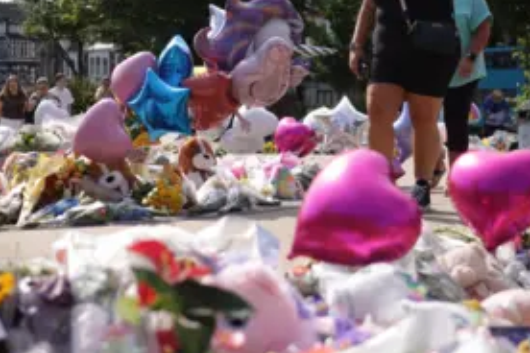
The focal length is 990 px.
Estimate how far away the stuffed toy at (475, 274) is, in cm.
375.6
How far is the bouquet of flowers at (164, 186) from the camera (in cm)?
662.5
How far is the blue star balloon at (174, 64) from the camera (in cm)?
695.3
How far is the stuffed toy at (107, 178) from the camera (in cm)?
661.5
